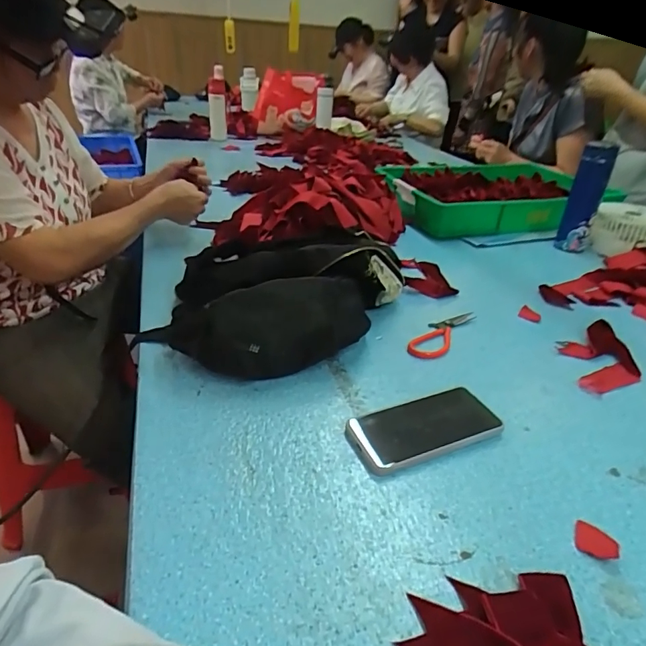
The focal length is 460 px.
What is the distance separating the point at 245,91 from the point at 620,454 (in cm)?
224.6

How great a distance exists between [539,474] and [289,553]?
10.29 inches

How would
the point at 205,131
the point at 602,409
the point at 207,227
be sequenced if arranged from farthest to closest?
the point at 205,131
the point at 207,227
the point at 602,409

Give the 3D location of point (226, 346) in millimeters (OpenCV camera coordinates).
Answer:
(-118, 28, 562)

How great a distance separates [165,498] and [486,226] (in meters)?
0.86

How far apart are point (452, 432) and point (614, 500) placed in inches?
6.19

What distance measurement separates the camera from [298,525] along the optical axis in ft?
1.32

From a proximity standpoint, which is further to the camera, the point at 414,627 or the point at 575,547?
the point at 575,547

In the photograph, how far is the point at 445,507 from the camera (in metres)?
0.43

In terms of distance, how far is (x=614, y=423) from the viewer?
0.53m

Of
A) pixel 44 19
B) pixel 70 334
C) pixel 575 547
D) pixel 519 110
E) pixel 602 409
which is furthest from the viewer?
pixel 519 110

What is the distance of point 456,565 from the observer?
378 millimetres

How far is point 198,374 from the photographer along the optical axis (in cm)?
57.4

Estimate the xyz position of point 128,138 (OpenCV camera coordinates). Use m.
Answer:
(-0.832, -0.792, 1.973)

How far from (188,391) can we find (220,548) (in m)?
0.21

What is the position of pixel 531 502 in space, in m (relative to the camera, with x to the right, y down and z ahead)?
(0.197, 0.169, 0.435)

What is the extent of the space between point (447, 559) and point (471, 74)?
8.888 feet

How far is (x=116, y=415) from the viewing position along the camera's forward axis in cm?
79.6

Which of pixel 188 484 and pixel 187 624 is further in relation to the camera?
pixel 188 484

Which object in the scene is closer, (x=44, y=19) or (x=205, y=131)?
(x=44, y=19)

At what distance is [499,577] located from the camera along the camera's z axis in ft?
1.22

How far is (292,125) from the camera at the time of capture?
183.0 cm

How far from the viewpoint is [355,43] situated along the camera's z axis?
90.94 inches
